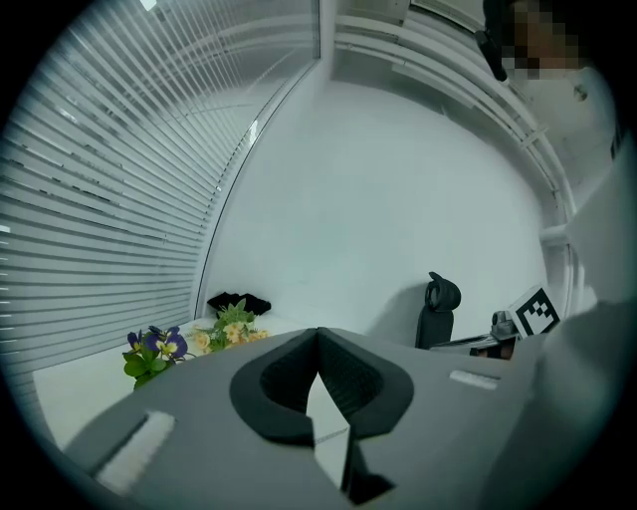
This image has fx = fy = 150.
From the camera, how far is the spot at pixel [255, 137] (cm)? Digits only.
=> 47.6
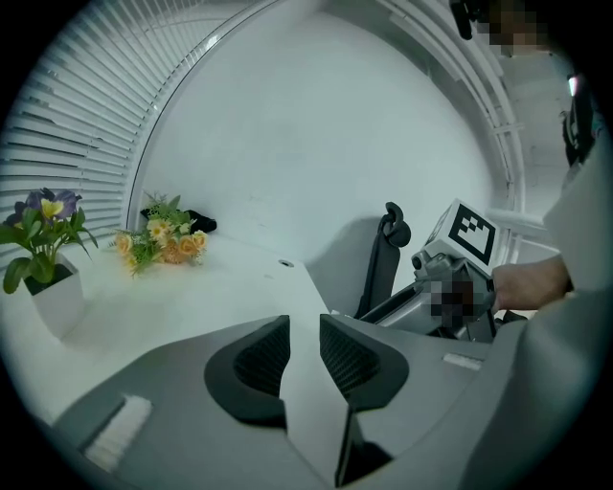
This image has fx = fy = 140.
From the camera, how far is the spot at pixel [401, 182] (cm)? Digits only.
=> 73.4
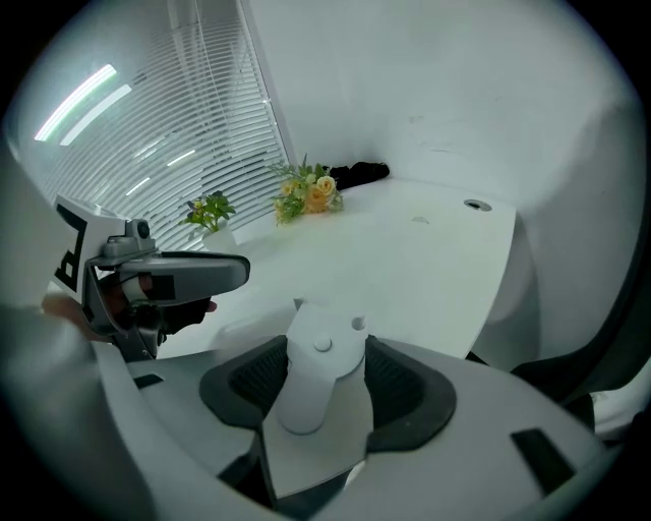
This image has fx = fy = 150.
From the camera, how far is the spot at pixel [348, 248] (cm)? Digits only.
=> 24.0
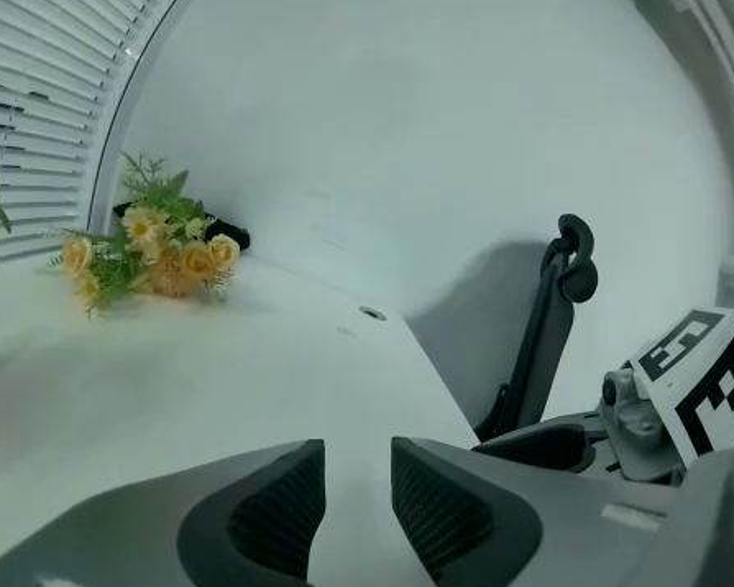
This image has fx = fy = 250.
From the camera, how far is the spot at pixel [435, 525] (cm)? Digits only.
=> 5.9
